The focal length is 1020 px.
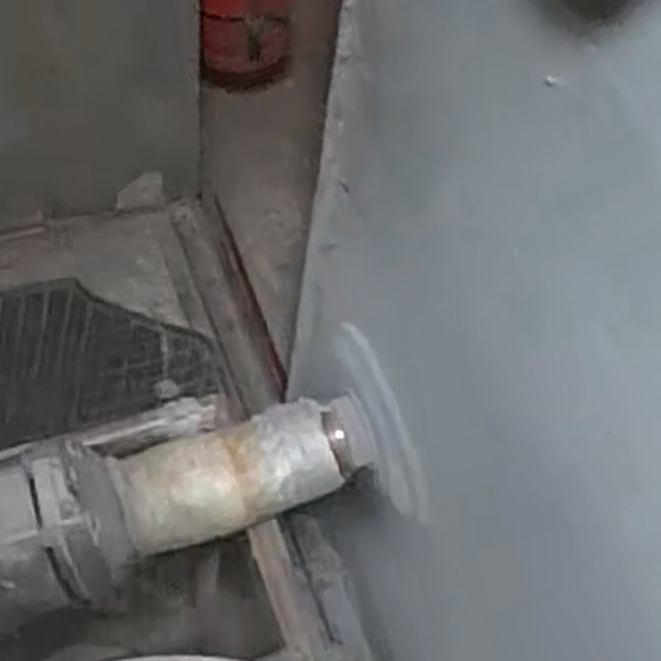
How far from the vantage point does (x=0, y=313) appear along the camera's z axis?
1539mm

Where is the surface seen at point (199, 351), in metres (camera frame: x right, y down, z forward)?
(-0.201, 0.031, 1.554)

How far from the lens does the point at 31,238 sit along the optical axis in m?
1.60

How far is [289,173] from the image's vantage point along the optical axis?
5.366ft

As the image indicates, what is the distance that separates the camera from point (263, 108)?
1749 millimetres

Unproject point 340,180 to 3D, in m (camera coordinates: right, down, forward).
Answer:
(0.008, -0.139, 0.943)

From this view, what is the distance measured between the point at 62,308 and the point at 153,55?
435 mm

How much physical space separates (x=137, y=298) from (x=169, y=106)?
1.078 ft

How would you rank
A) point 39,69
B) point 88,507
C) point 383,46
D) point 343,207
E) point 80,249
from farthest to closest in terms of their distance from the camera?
point 80,249 > point 39,69 > point 343,207 > point 383,46 > point 88,507

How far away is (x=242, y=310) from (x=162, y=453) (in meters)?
1.02

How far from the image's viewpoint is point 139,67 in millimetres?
1604

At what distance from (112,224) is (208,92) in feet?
0.96

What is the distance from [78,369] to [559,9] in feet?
3.59

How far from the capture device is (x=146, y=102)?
1657mm

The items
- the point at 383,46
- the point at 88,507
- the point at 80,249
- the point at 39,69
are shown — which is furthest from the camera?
the point at 80,249

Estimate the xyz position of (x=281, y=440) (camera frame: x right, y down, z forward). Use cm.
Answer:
(-3.2, 6.8, 64.7)

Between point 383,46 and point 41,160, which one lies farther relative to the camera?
point 41,160

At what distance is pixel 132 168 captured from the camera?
1.73 metres

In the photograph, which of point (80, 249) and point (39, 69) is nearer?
point (39, 69)

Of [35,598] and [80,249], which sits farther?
[80,249]

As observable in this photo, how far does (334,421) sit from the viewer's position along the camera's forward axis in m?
0.66

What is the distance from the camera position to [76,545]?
584 mm

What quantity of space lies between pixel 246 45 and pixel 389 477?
106.7 cm
